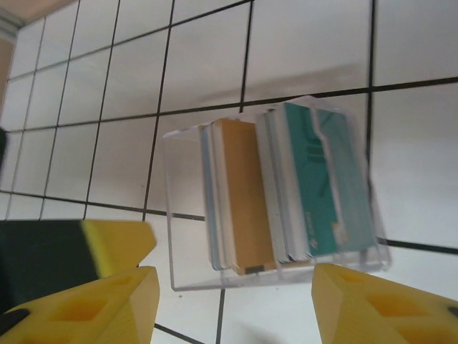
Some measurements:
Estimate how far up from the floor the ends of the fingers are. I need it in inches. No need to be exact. 5 inches
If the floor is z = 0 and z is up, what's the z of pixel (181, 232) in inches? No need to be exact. 0 inches
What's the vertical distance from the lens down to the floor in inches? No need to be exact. 8 inches
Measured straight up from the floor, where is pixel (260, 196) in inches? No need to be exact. 2 inches
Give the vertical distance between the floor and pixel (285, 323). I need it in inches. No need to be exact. 0 inches
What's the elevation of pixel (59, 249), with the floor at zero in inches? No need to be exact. 5 inches
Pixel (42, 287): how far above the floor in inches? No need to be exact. 5 inches
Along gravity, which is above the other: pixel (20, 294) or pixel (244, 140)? Pixel (20, 294)
